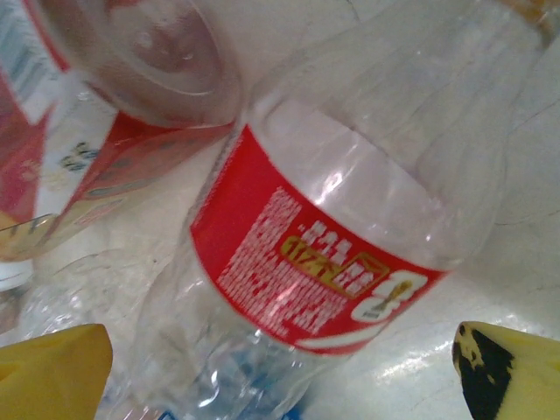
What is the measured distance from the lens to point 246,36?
121 millimetres

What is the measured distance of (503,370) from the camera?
0.074 metres

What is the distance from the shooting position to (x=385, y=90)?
0.340 ft

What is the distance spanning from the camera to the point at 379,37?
0.100 meters

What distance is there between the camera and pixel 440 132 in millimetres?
99

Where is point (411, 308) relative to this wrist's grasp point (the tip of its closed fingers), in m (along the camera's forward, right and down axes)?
(0.025, 0.045, -0.002)

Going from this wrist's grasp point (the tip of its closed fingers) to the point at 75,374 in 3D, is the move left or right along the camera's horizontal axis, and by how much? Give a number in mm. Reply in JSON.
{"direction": "left", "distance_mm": 48}

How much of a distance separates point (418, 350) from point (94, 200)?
0.124 m

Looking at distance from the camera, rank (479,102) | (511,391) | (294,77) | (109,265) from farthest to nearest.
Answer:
(109,265)
(294,77)
(479,102)
(511,391)

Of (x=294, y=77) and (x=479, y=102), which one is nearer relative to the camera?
(x=479, y=102)

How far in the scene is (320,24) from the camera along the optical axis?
0.107 m

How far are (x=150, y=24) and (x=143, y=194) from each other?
0.299 feet

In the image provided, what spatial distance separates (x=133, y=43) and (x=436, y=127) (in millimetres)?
86

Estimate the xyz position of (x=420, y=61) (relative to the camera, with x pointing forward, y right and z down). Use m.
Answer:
(0.097, 0.041, -0.043)

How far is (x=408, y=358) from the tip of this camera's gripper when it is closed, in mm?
58

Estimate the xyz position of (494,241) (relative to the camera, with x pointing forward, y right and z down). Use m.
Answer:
(0.100, 0.064, 0.009)

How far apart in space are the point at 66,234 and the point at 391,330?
14.5 cm

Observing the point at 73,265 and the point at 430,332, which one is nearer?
the point at 430,332

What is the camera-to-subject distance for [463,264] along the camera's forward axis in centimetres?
10.6

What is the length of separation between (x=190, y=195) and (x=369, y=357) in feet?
0.329

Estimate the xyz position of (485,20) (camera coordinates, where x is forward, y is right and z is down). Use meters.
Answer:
(0.088, 0.054, -0.049)

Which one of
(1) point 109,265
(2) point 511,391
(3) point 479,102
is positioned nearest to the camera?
(2) point 511,391

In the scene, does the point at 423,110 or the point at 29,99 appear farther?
the point at 423,110

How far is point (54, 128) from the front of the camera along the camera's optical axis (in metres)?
0.081

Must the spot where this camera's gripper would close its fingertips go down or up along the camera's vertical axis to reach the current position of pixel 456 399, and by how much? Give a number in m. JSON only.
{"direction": "down", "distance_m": 0.031}

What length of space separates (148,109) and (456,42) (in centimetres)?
8.3

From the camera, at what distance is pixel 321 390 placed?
0.485 feet
